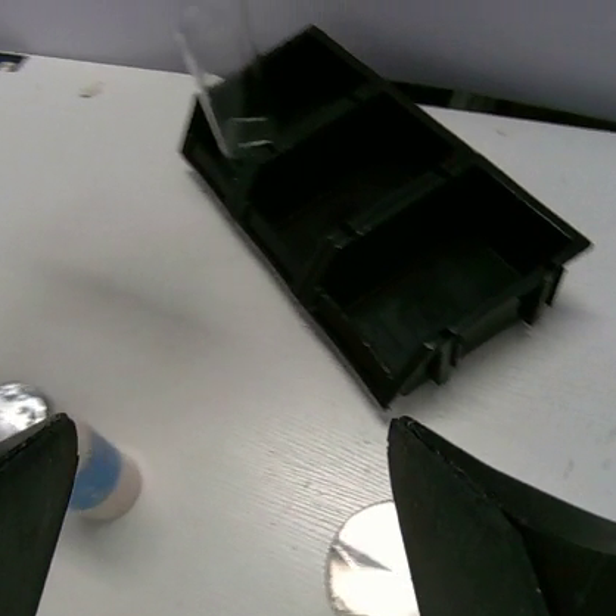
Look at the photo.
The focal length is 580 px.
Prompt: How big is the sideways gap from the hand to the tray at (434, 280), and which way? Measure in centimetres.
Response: 15.7 to the right

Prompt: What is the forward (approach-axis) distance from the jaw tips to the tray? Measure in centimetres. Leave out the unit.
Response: 28.8

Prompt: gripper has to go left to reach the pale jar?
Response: No.

